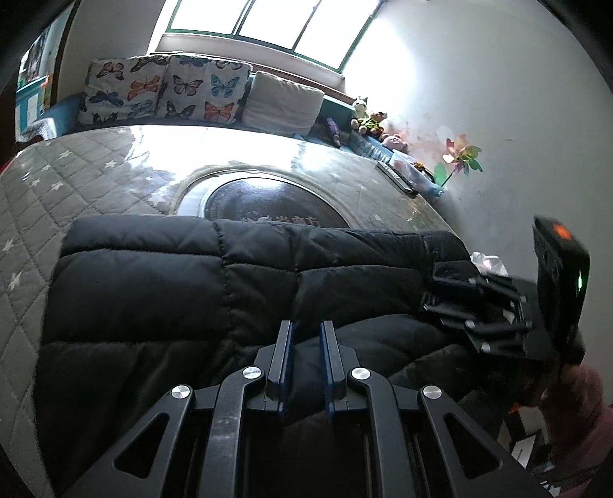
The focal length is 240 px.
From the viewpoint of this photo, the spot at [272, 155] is 0.478 m away.
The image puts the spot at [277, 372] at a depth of 0.078 m.
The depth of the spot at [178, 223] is 0.135 m.
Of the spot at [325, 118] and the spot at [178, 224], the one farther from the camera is the spot at [325, 118].
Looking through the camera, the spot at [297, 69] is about 1.860 m away.
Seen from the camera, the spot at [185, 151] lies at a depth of 0.363 m.
